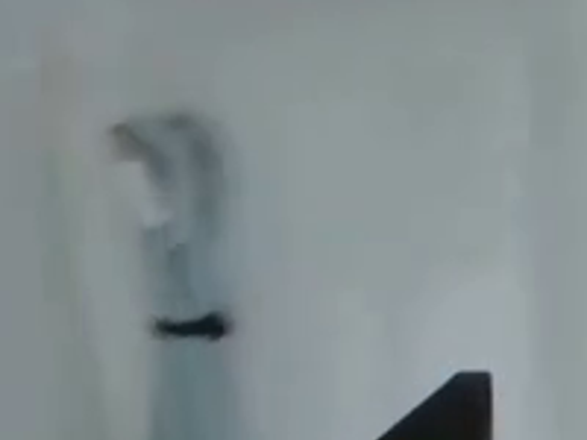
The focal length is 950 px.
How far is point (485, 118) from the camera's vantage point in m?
0.235

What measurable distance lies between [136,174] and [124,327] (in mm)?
38

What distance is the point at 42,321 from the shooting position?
9.97 inches

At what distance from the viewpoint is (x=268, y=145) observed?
9.50 inches

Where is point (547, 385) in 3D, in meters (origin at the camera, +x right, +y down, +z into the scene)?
(0.066, 0.043, 0.241)

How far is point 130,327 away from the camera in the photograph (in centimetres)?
24.8

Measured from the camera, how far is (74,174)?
24.7cm

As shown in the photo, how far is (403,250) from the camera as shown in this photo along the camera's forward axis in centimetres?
24.1

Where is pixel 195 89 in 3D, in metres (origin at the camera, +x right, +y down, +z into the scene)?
(-0.022, -0.031, 0.241)

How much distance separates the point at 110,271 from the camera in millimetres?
248

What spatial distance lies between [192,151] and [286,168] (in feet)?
0.074

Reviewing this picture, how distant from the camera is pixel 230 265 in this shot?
244mm

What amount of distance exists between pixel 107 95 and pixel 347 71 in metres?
0.057

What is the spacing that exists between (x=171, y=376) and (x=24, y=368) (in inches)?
1.48
